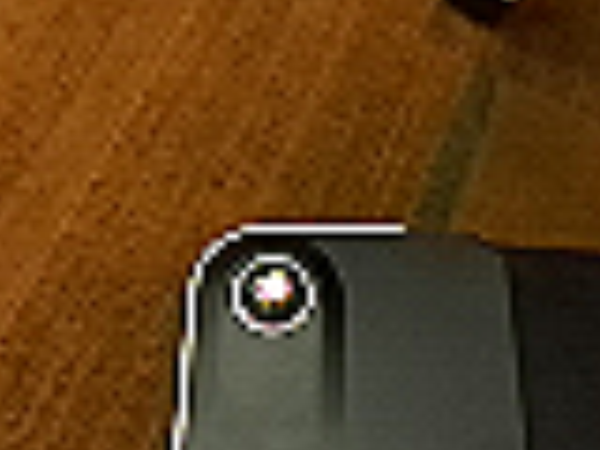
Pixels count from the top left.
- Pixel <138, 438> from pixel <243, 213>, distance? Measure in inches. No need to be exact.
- ~10 in
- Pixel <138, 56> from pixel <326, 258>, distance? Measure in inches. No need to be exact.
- ~19 in
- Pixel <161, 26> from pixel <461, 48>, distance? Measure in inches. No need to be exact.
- ~15 in
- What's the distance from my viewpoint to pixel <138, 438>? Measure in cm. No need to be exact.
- It's 71 cm away.
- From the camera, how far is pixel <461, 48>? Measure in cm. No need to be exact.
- 89 cm from the camera.
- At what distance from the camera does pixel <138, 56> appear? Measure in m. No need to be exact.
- That's 0.84 m.
